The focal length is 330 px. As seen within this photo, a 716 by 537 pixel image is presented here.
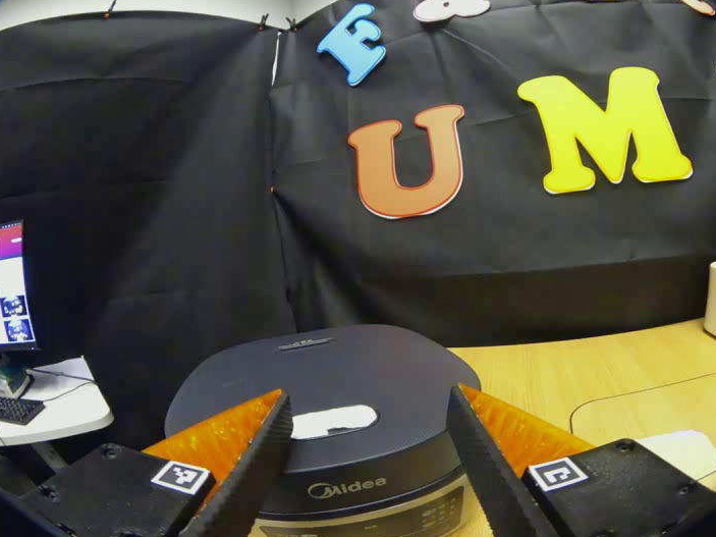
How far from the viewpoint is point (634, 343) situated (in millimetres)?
425

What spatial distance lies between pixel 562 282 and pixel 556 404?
28.7 cm

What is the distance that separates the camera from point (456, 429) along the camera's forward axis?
12.0 centimetres

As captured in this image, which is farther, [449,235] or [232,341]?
[232,341]

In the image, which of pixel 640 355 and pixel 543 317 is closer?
pixel 640 355

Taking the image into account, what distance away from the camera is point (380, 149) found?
73.4 centimetres

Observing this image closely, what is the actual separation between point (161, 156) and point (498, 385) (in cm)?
99.9

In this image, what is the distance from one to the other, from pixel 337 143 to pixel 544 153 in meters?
0.522

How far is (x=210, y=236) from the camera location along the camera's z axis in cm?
81.7

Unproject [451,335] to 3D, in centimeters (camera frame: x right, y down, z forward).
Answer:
(20.8, 17.2, 68.8)

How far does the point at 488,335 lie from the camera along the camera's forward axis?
64.4cm

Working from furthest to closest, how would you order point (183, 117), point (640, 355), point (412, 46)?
1. point (183, 117)
2. point (412, 46)
3. point (640, 355)

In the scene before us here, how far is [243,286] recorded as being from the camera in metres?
0.847

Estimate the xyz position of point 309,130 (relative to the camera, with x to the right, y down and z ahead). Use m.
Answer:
(-0.143, -0.438, 0.831)

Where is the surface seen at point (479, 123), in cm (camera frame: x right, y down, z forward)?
(25.5, -35.0, 59.0)

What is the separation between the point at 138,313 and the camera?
73.8cm

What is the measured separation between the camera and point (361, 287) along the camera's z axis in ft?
2.570

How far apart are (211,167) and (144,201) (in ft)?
0.728

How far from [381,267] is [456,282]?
18.0 centimetres

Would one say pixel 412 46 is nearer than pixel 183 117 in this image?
Yes

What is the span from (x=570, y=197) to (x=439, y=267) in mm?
318

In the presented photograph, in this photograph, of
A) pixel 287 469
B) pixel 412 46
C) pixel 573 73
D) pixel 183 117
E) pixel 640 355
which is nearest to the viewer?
pixel 287 469

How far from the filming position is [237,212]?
0.845 m
